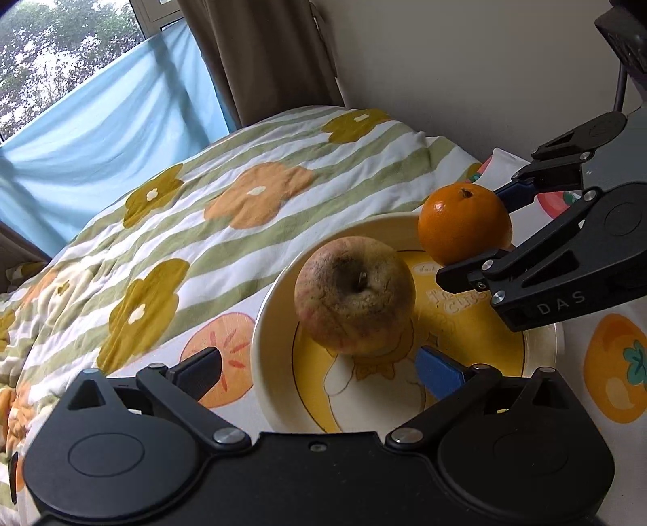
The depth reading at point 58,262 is eighty-one centimetres.
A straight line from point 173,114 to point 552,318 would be one hundred fifty-one centimetres long.
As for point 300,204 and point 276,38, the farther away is point 276,38.
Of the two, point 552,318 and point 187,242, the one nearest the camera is point 552,318.
